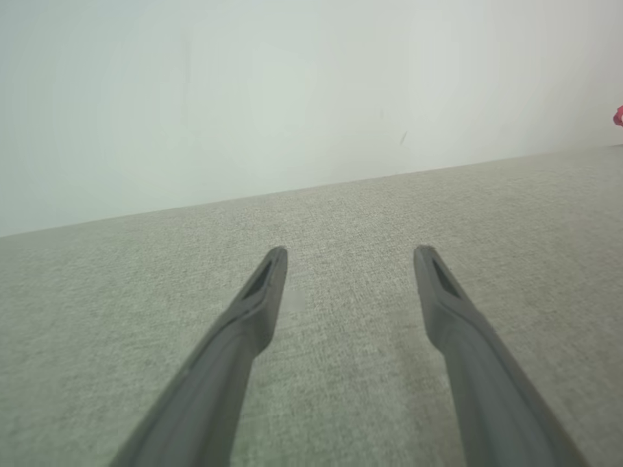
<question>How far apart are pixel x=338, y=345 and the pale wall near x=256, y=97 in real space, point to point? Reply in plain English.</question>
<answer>About 0.386 meters.</answer>
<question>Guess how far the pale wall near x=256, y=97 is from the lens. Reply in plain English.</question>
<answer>The pale wall near x=256, y=97 sits about 0.425 meters away.</answer>
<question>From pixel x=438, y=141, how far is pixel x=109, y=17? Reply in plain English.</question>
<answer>It's about 0.451 meters.</answer>
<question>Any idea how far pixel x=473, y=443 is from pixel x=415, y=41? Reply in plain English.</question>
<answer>Roughly 0.485 meters in a straight line.</answer>
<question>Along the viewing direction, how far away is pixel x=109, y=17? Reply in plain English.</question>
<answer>Depth: 0.369 meters.</answer>
